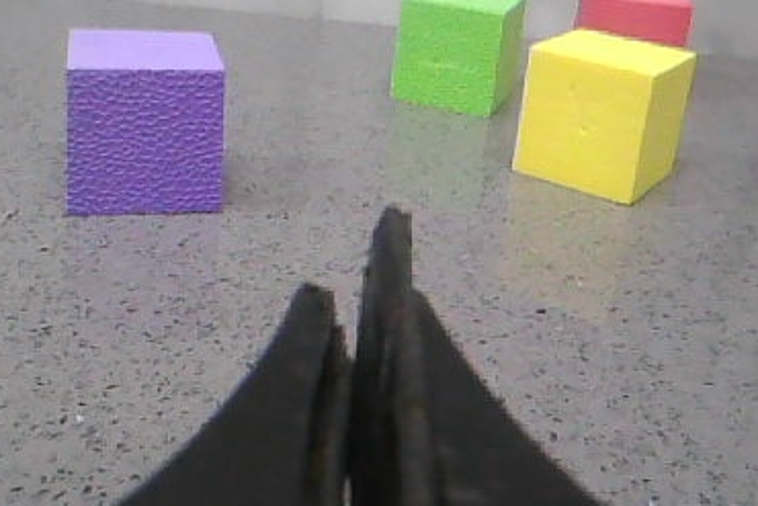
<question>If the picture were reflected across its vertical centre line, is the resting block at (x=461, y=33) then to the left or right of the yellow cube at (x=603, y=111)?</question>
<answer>right</answer>
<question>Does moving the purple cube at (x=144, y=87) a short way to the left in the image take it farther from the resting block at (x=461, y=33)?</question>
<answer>yes</answer>
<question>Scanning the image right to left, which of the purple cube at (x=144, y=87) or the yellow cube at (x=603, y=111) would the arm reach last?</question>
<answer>the purple cube</answer>
